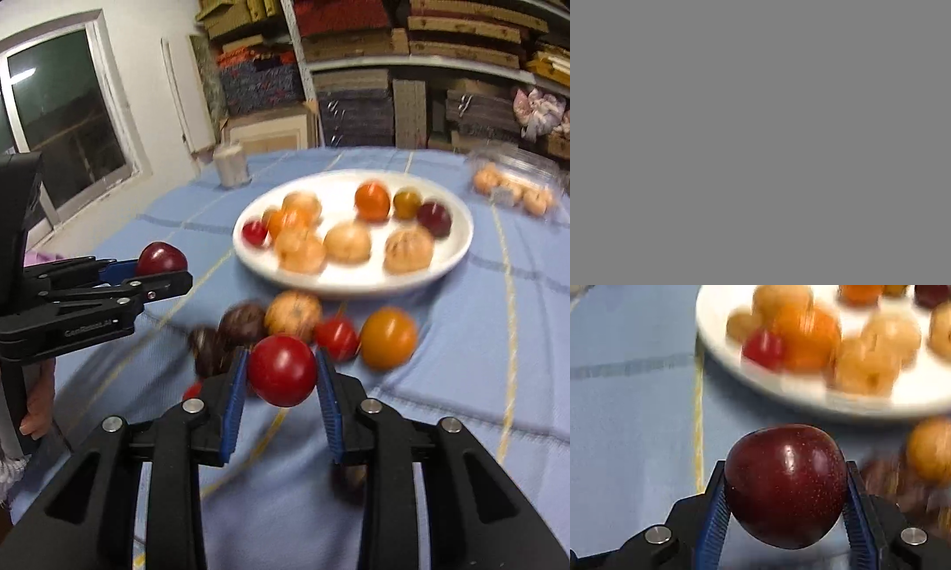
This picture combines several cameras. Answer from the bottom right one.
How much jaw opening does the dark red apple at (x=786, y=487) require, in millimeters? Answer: 38
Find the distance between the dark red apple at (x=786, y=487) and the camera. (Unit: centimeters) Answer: 9
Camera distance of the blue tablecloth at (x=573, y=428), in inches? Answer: 8
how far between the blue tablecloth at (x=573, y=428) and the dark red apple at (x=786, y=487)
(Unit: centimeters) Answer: 19
